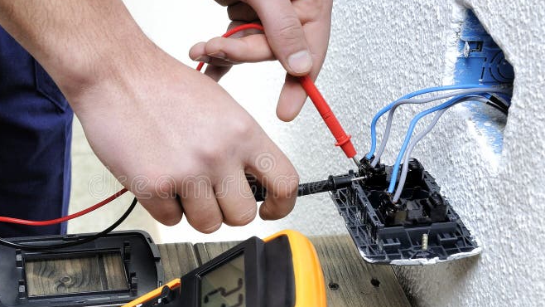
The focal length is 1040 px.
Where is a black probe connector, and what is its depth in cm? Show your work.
Position in the image: (310, 186)
Edges: (252, 192), (364, 177)
Size in the image = sqrt((364 - 252)^2 + (192 - 177)^2) = 113 px
Actual size ≈ 7.3 cm
Depth = focal length * actual size / size in the image = 1040 * 7.3 / 113 = 67.2 cm
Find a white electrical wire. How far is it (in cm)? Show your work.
Position in the image: (417, 102)
Edges: (370, 163), (486, 86)
Size in the image = sqrt((486 - 370)^2 + (163 - 86)^2) = 139 px
Actual size ≈ 8.9 cm
Depth = focal length * actual size / size in the image = 1040 * 8.9 / 139 = 66.6 cm
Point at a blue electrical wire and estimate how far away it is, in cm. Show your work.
Position in the image: (412, 95)
Edges: (370, 130), (489, 85)
Size in the image = sqrt((489 - 370)^2 + (130 - 85)^2) = 127 px
Actual size ≈ 8.1 cm
Depth = focal length * actual size / size in the image = 1040 * 8.1 / 127 = 66.3 cm
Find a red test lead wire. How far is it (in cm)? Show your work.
Position in the image: (315, 99)
Edges: (232, 28), (354, 149)
Size in the image = sqrt((354 - 232)^2 + (149 - 28)^2) = 172 px
Actual size ≈ 11.3 cm
Depth = focal length * actual size / size in the image = 1040 * 11.3 / 172 = 68.3 cm
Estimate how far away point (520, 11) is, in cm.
57.4
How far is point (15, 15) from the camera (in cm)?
60.6
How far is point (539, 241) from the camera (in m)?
0.572
